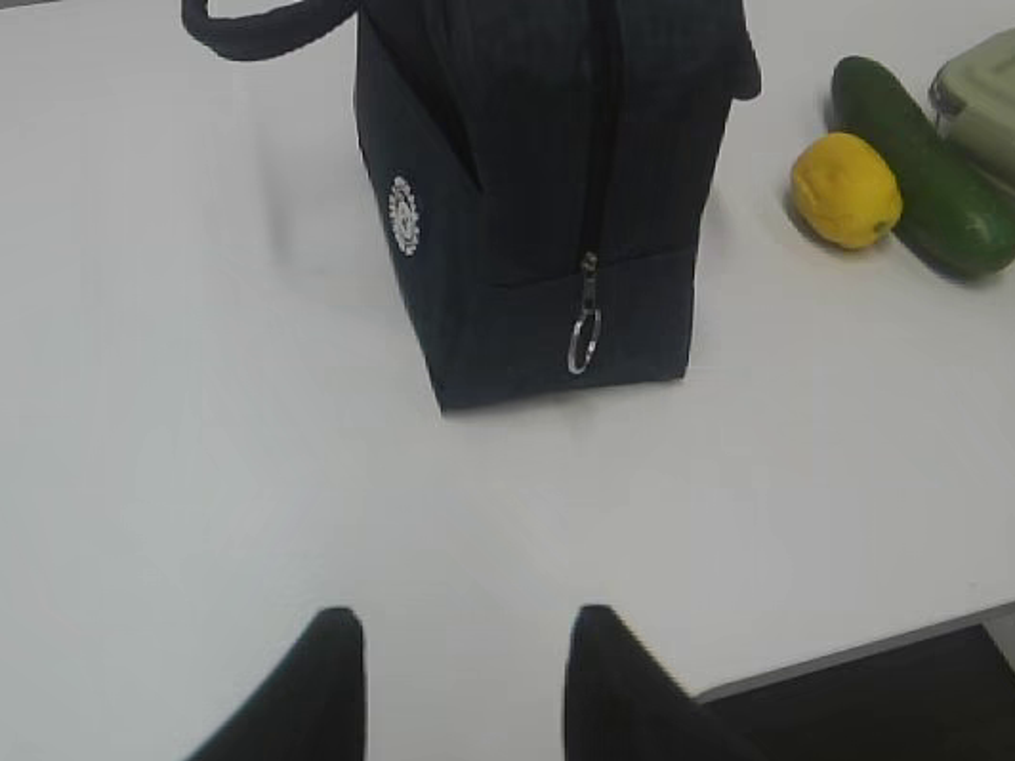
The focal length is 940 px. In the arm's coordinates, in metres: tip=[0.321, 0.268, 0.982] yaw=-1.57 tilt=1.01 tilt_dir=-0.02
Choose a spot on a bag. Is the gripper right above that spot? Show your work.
Bag: pixel (542, 189)
Spot straight below the gripper: below the image
Gap right in the image ≈ 0.032 m
Gap up in the image ≈ 0.219 m
Image right, in the arm's axes = (cos(yaw), sin(yaw)) = (cos(-1.57), sin(-1.57)) = (0.001, -1.000)
Image up, in the arm's axes = (-sin(yaw), cos(yaw)) = (1.000, 0.001)
Move = gap right × image right + gap up × image up = 0.032 × (0.001, -1.000) + 0.219 × (1.000, 0.001) = (0.219, -0.032) m
New position = tip + move = (0.321, 0.268) + (0.219, -0.032) = (0.540, 0.236) m
Distance to move = √(0.219² + (-0.032)²) = 0.221 m
Lined up (within 0.02 m)? 0.221 ≥ 0.02, so no
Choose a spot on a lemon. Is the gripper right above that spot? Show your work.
Lemon: pixel (846, 187)
Spot straight below the gripper: below the image
Gap right in the image ≈ 0.199 m
Gap up in the image ≈ 0.338 m
Image right, in the arm's axes = (cos(yaw), sin(yaw)) = (cos(-1.57), sin(-1.57)) = (0.001, -1.000)
Image up, in the arm's axes = (-sin(yaw), cos(yaw)) = (1.000, 0.001)
Move = gap right × image right + gap up × image up = 0.199 × (0.001, -1.000) + 0.338 × (1.000, 0.001) = (0.338, -0.199) m
New position = tip + move = (0.321, 0.268) + (0.338, -0.199) = (0.659, 0.069) m
Distance to move = √(0.338² + (-0.199)²) = 0.392 m
Lined up (within 0.02 m)? 0.392 ≥ 0.02, so no
